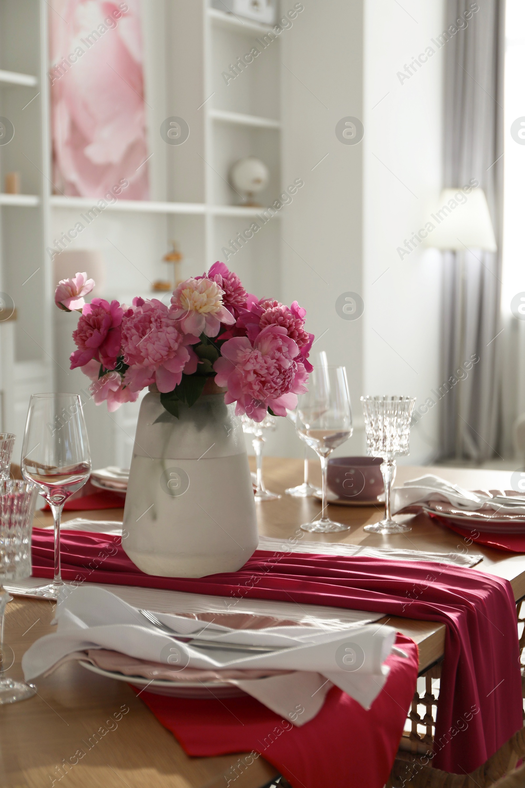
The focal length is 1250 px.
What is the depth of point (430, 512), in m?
1.784
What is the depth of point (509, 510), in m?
1.729
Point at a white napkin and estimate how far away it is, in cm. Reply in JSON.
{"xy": [277, 693], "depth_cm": 116.4}
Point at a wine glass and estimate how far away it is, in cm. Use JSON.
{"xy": [56, 460], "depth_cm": 146.1}
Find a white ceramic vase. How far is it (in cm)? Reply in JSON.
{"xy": [190, 490], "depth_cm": 145.8}
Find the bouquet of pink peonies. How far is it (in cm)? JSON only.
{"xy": [192, 345], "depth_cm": 146.1}
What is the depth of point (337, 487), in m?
1.920
